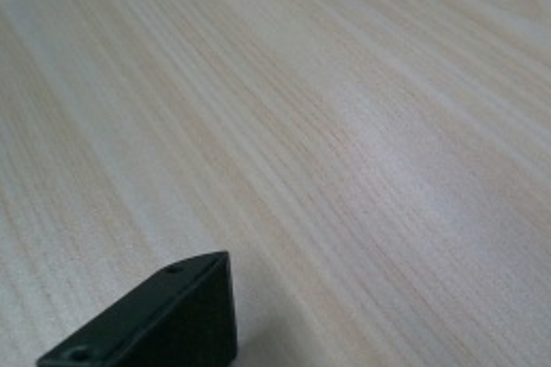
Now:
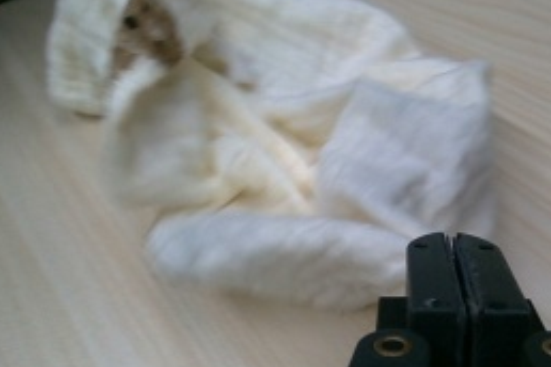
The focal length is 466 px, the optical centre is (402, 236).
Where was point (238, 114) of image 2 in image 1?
out of view
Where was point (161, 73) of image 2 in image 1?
out of view
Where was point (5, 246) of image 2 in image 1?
[14, 89]
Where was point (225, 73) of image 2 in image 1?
out of view
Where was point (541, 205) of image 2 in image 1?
out of view
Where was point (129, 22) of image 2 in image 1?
out of view
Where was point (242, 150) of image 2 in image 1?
out of view
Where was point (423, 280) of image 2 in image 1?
on the gripper
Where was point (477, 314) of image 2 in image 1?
on the gripper
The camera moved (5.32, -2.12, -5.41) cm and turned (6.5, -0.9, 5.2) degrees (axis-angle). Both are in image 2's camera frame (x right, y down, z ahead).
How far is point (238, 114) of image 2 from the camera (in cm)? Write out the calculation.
Match in image 1: out of view, so can't triangulate
Estimated depth ~ 18.4 cm
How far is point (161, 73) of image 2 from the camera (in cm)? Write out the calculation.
Match in image 1: out of view, so can't triangulate
Estimated depth ~ 18.9 cm
